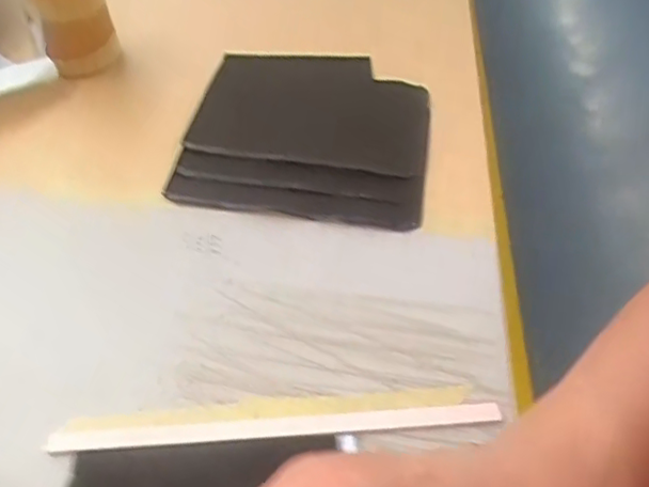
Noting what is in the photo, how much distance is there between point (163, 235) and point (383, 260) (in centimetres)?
13.7

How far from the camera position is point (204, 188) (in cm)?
44.7

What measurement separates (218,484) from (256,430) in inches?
1.18

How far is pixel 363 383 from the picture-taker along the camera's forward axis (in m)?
0.350

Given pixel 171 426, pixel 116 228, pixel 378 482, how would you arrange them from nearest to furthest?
pixel 378 482
pixel 171 426
pixel 116 228

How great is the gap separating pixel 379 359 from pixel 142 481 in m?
0.133

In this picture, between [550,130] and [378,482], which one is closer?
[378,482]

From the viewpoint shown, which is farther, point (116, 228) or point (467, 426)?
point (116, 228)

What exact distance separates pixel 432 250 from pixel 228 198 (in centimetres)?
13.5

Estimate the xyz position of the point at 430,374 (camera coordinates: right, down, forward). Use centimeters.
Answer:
(5.6, 6.9, 35.5)

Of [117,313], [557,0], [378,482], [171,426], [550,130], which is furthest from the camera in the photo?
[557,0]

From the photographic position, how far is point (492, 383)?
35.0cm

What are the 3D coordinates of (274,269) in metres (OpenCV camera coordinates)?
(-0.029, 0.015, 0.400)

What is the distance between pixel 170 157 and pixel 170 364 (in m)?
0.173

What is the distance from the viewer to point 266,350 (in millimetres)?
364

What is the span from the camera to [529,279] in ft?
5.435

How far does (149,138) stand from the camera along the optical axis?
508mm

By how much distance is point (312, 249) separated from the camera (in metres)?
0.413

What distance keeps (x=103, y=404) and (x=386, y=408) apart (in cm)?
14.2

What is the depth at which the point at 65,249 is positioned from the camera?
0.415 m

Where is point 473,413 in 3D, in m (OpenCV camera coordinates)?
(0.074, 0.085, 0.337)

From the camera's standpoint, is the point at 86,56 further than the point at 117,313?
Yes

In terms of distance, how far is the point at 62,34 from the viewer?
0.511m
